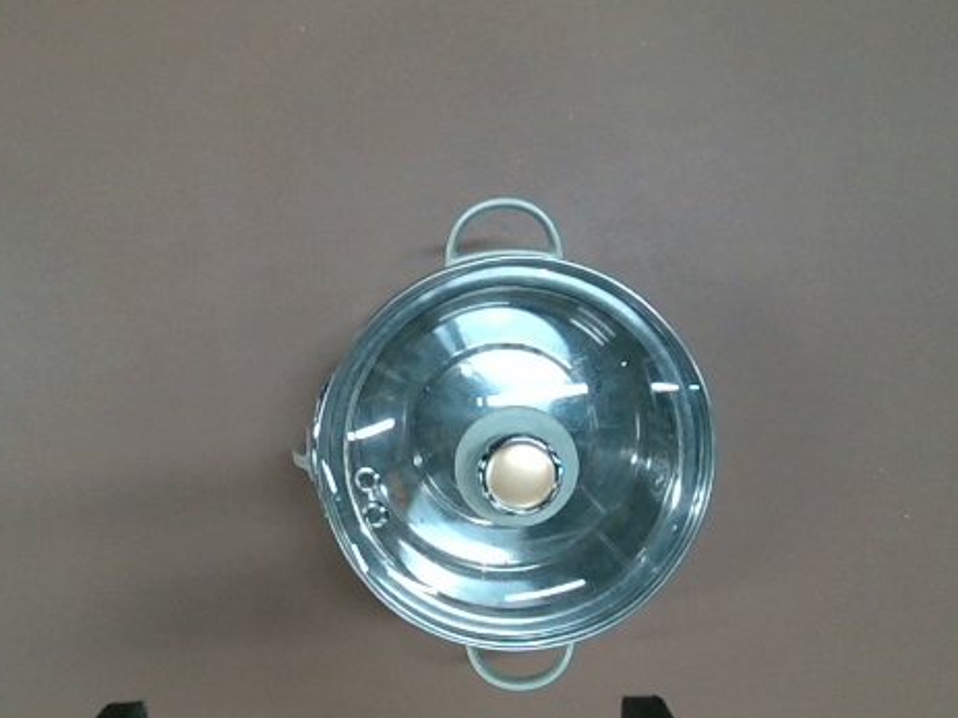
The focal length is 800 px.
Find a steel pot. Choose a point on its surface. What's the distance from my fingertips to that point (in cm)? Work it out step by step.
Where the fingertips would meet: at (386, 712), depth ≈ 16.4 cm
Steel pot: at (510, 454), depth ≈ 43.0 cm
Forward = object depth - fingertip depth = 43.0 - 16.4 = 26.6 cm
Right of the fingertips ≈ 4.9 cm
Down from the fingertips ≈ -4.2 cm
Distance = sqrt(forward^2 + right^2 + down^2) = sqrt(26.6^2 + 4.9^2 + (-4.2)^2) = 27.4 cm
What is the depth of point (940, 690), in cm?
63.4
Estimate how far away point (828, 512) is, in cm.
62.0
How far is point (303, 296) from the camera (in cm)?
60.8
